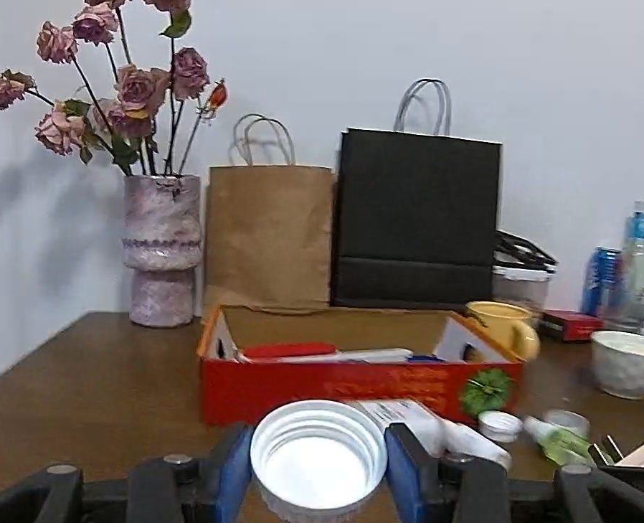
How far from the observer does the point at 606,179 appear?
0.93 m

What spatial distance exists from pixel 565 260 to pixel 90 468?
88.3cm

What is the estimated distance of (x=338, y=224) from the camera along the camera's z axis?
83.3cm

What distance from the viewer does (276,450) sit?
140mm

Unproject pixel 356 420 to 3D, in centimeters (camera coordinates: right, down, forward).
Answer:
(1.0, 4.5, 14.8)

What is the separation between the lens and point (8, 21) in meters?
0.85

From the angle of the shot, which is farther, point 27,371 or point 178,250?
point 178,250

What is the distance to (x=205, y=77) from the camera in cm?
71.1

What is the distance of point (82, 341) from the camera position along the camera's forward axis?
0.73 metres

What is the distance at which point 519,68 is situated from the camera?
0.90m

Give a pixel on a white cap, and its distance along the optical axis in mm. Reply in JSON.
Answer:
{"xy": [318, 468], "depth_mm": 137}

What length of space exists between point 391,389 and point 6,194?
2.693 feet

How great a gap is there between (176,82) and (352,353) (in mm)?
451

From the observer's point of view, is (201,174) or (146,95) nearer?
(146,95)

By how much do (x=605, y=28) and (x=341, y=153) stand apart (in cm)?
61.0

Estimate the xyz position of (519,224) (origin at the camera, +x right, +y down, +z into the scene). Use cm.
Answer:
(36.3, -7.1, 94.0)

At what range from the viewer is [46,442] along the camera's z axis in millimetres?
427

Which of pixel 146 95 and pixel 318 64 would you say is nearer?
pixel 146 95
